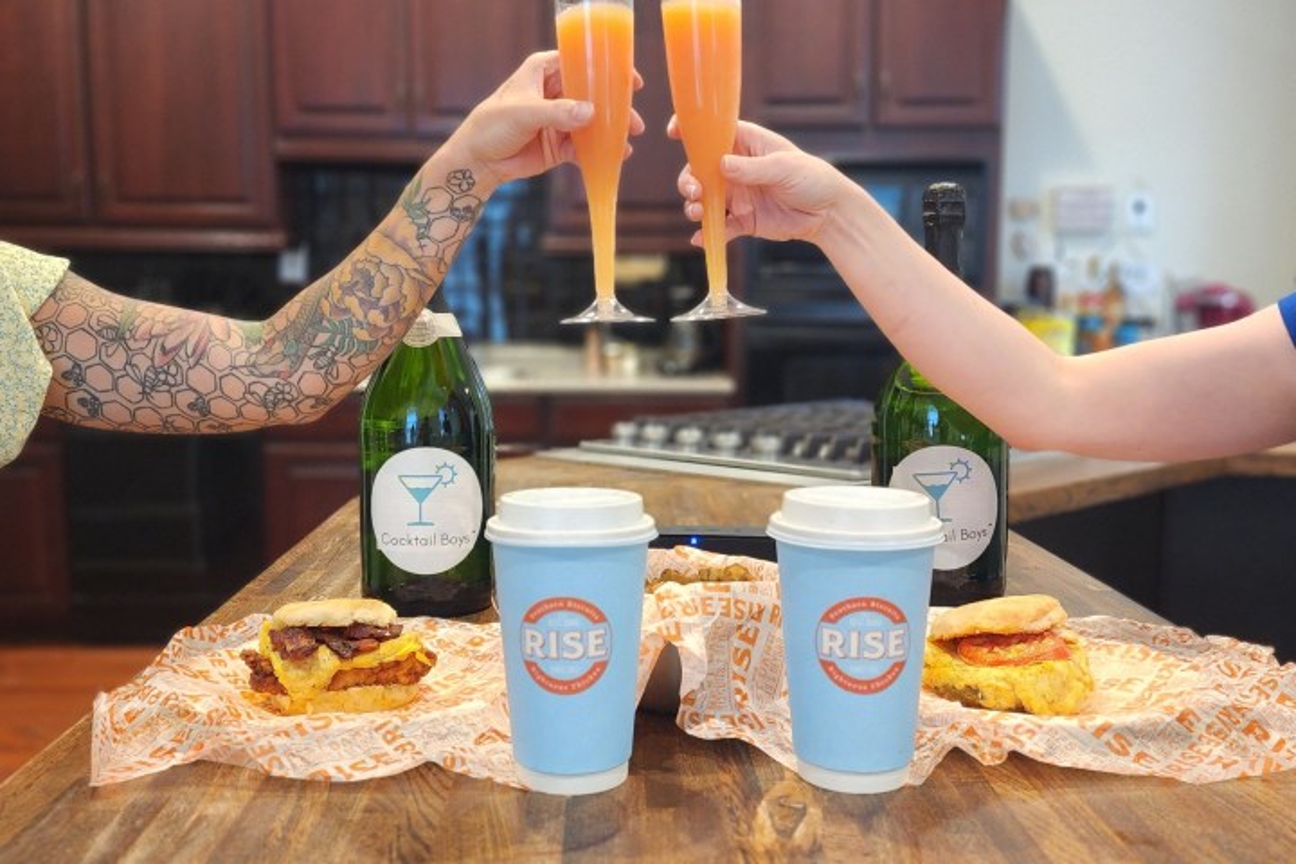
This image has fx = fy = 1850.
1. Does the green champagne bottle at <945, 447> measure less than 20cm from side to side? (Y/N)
Y
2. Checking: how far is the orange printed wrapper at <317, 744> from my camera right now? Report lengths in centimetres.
105.4
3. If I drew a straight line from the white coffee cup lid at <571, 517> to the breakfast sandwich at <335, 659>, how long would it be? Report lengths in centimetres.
22.2
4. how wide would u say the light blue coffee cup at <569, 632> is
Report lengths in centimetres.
7.4
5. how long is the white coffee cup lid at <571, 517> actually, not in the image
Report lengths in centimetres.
8.9
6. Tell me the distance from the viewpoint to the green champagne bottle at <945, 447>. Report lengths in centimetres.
136.8
